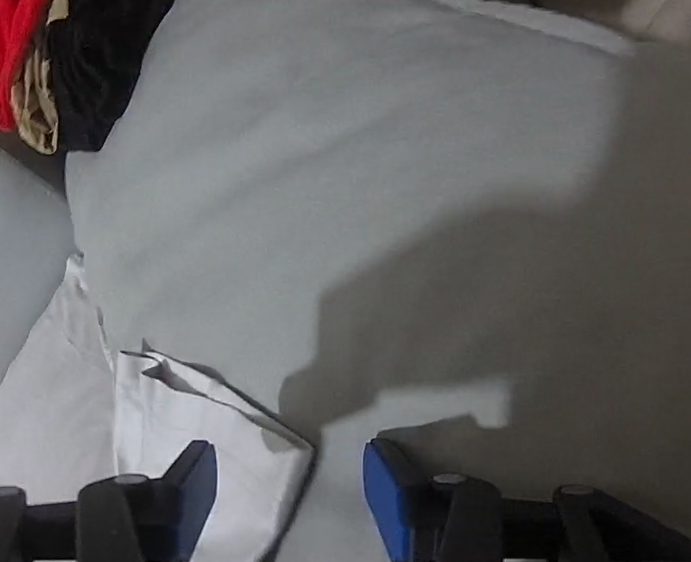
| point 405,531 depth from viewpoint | 3.8 in |
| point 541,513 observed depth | 3.5 in |
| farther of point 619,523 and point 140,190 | Point 140,190 |
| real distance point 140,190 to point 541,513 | 11.7 in |
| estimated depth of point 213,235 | 9.6 in |
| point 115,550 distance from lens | 2.7 in |
